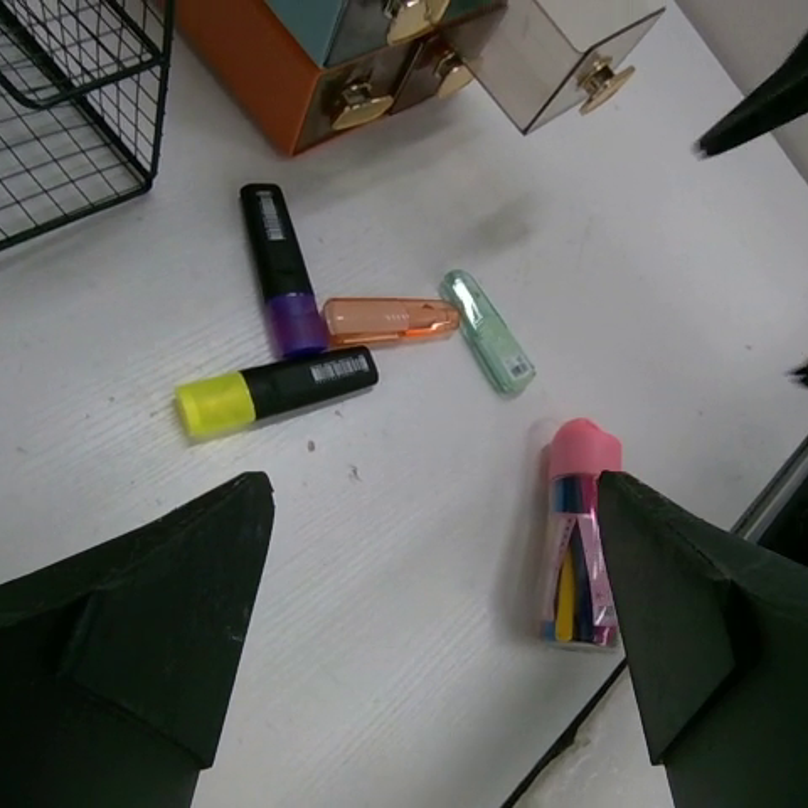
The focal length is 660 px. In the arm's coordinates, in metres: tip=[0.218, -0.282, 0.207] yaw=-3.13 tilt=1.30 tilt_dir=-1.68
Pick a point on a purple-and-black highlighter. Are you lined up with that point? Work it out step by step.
Purple-and-black highlighter: pixel (300, 329)
Spot straight below the gripper: (275, 588)
Error right in the image ≈ -0.003 m
Error up in the image ≈ 0.131 m
Image right, in the arm's axes = (cos(yaw), sin(yaw)) = (cos(-3.13), sin(-3.13)) = (-1.000, -0.012)
Image up, in the arm's axes = (-sin(yaw), cos(yaw)) = (0.012, -1.000)
Move = error right × image right + error up × image up = -0.003 × (-1.000, -0.012) + 0.131 × (0.012, -1.000) = (0.005, -0.131) m
Goal = tip + move = (0.218, -0.282) + (0.005, -0.131) = (0.223, -0.413) m
Length of the move = √(0.005² + (-0.131)²) = 0.131 m
Lined up (within 0.02 m)? 0.131 ≥ 0.02, so no
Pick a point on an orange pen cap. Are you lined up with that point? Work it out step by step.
Orange pen cap: pixel (359, 320)
Spot straight below the gripper: (275, 588)
Error right in the image ≈ 0.029 m
Error up in the image ≈ 0.146 m
Image right, in the arm's axes = (cos(yaw), sin(yaw)) = (cos(-3.13), sin(-3.13)) = (-1.000, -0.012)
Image up, in the arm's axes = (-sin(yaw), cos(yaw)) = (0.012, -1.000)
Move = error right × image right + error up × image up = 0.029 × (-1.000, -0.012) + 0.146 × (0.012, -1.000) = (-0.027, -0.146) m
Goal = tip + move = (0.218, -0.282) + (-0.027, -0.146) = (0.191, -0.428) m
Length of the move = √((-0.027)² + (-0.146)²) = 0.148 m
Lined up (within 0.02 m)? 0.148 ≥ 0.02, so no
